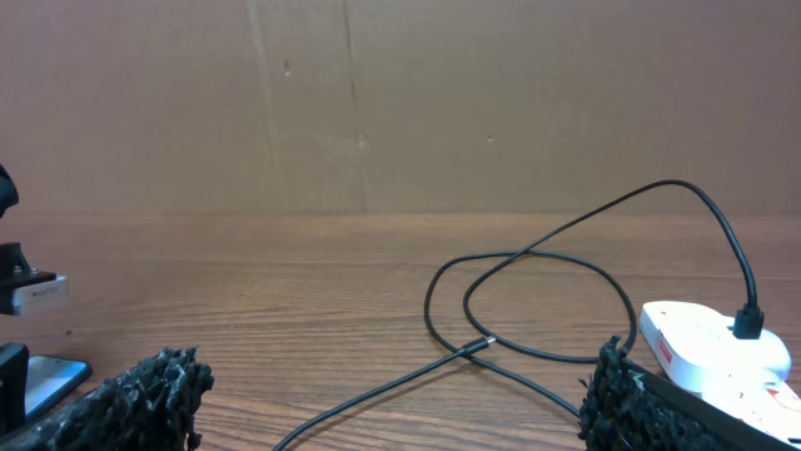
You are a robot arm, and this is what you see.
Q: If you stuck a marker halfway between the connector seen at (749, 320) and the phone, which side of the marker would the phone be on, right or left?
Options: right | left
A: left
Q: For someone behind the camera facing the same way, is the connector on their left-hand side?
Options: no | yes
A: no
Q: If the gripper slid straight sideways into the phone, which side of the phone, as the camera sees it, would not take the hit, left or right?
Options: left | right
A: left
